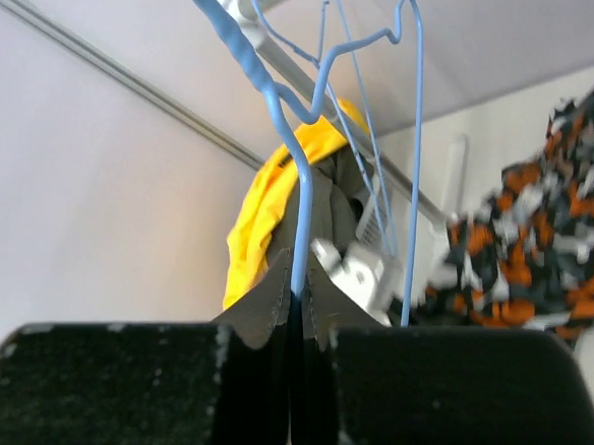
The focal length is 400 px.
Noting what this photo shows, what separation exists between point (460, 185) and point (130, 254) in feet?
2.329

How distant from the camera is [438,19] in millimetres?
605

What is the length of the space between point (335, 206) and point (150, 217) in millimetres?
474

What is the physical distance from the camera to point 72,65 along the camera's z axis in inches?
33.60

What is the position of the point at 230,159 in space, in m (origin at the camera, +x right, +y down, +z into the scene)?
(-0.194, -0.181, 1.130)

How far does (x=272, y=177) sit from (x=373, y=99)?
261 millimetres

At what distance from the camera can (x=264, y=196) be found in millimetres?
761

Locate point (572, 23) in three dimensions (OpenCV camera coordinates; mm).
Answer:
(404, -292, 573)

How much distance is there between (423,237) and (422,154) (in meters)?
0.193

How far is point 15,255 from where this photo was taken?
72.8cm

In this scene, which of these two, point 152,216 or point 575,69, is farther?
point 152,216

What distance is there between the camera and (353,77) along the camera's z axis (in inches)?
29.58

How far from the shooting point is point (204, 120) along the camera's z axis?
0.966m

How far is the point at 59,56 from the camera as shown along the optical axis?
83.7cm

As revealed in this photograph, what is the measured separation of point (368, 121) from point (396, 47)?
0.182m

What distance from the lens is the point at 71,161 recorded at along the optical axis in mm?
825

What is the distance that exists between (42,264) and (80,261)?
0.071 meters

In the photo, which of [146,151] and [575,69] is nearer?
[575,69]

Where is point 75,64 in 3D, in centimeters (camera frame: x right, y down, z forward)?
(-48.9, -34.9, 85.9)

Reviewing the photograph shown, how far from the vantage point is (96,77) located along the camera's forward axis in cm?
88.9
